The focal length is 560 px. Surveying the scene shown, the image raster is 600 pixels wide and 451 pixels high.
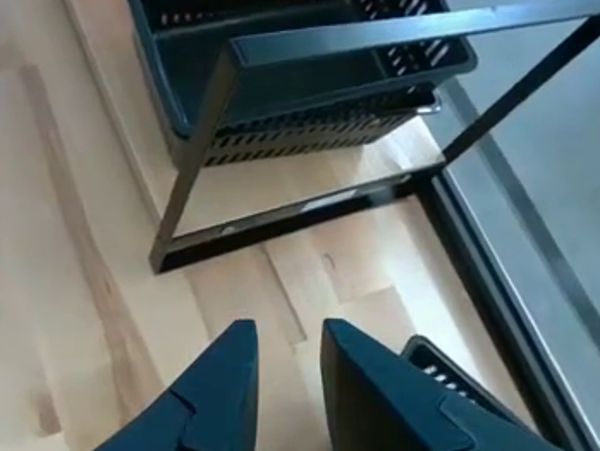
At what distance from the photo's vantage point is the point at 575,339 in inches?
66.80

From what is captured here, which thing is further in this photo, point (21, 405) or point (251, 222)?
point (251, 222)

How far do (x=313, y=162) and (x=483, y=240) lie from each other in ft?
0.475

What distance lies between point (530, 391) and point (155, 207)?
10.62 inches

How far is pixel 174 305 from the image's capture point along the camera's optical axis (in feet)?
1.039

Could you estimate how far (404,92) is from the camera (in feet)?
0.970

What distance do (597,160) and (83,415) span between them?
2175mm

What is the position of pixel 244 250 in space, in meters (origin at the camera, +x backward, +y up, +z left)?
(-0.351, -0.016, 0.035)

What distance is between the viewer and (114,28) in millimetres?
336

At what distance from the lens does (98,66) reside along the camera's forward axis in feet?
1.051

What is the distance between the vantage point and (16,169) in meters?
0.317

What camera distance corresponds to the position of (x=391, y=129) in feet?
1.129

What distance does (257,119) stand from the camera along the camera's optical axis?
0.259 m

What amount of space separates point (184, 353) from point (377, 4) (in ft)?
0.779

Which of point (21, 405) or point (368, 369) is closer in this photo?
point (368, 369)

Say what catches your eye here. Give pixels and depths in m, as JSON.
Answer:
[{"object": "shelved black basket", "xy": [202, 55], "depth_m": 0.329}]

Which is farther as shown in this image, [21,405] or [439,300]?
[439,300]

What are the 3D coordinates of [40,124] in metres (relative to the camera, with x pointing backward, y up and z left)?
(-0.337, 0.062, 0.161)
